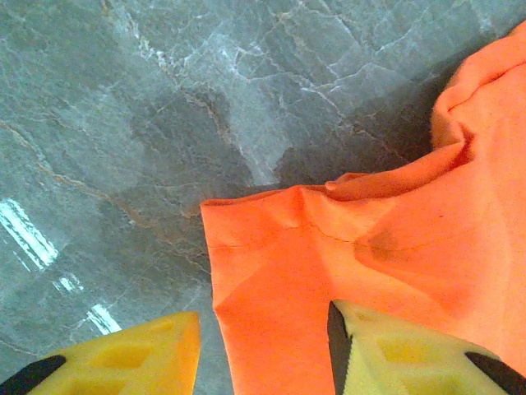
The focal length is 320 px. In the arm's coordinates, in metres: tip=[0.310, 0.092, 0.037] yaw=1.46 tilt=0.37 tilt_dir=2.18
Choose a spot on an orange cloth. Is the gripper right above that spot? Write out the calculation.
Orange cloth: at (419, 242)
Spot straight below the gripper: (246, 283)
Error right in the image: about 0.062 m
Error up in the image: about 0.012 m
Image right, in the arm's axes = (cos(yaw), sin(yaw)) = (cos(1.46), sin(1.46)) = (0.111, 0.994)
Image up, in the arm's axes = (-sin(yaw), cos(yaw)) = (-0.994, 0.111)
Move = error right * image right + error up * image up = 0.062 * (0.111, 0.994) + 0.012 * (-0.994, 0.111) = (-0.005, 0.063) m
New position = tip + move = (0.310, 0.092) + (-0.005, 0.063) = (0.305, 0.155) m
Distance to move = sqrt((-0.005)^2 + 0.063^2) = 0.063 m
Lined up (within 0.02 m)? 0.063 >= 0.02, so no
